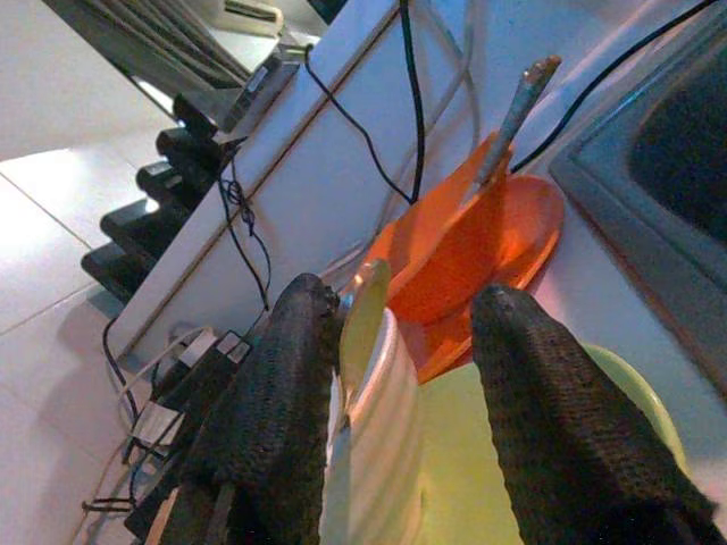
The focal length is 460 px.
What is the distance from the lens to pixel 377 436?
0.162 metres

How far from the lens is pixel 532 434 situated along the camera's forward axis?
68 mm

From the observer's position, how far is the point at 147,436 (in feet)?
1.786

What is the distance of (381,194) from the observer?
0.507 m

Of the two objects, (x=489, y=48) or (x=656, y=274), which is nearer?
(x=656, y=274)

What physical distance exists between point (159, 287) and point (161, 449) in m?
0.213

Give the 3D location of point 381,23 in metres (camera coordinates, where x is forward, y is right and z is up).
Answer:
(0.438, 0.013, 0.243)

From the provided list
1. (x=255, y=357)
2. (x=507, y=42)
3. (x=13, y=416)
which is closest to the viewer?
(x=255, y=357)

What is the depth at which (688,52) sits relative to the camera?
35.2 cm

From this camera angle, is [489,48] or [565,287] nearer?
[565,287]

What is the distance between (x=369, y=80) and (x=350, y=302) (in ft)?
1.425

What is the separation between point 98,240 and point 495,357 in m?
0.928

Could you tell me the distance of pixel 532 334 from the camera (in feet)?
0.244

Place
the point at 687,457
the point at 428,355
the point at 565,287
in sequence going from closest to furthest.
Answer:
the point at 687,457 < the point at 565,287 < the point at 428,355

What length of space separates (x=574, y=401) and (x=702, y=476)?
95mm

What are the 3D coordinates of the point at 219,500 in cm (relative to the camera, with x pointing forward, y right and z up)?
(5.6, -1.8, -2.7)

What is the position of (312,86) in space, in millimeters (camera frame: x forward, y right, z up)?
(468, -56, 193)

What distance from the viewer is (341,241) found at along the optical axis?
1.791ft

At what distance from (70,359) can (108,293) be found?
14.6 cm

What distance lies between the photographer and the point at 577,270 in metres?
0.255

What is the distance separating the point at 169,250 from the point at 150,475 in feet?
1.040

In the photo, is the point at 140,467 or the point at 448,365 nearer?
the point at 448,365

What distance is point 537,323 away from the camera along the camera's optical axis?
0.077m
